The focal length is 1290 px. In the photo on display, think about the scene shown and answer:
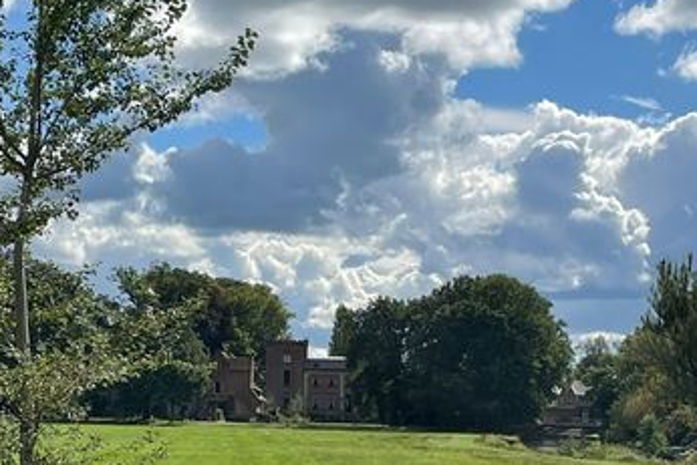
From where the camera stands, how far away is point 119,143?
18.8 m

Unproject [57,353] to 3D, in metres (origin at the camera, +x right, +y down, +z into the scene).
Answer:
(-4.15, 1.72, 18.10)

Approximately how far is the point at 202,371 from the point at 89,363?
3.61 metres

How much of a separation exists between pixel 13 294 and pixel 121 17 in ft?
14.7

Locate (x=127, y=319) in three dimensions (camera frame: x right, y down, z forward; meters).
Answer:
(-3.34, 1.31, 19.34)

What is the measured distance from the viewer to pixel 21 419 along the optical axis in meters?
18.3

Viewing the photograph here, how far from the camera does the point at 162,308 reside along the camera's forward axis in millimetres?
19649

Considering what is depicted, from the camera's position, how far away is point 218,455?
70.3 metres

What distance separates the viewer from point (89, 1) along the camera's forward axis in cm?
1815

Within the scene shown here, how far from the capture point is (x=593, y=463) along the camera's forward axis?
7081cm

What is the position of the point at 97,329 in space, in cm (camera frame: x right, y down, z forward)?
(-378, 145, 1921)

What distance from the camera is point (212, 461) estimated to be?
65.0 m

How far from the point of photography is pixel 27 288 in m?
19.8

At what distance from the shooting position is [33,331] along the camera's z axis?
21.4m
